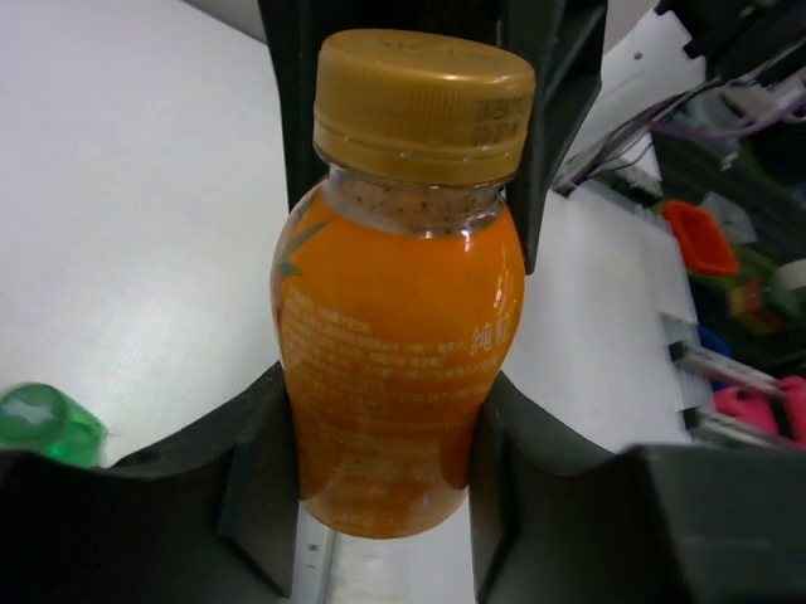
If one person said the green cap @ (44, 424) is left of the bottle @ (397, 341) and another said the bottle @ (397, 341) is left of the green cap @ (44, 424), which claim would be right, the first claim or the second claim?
the first claim

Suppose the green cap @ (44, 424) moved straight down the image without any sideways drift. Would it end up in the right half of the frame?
no

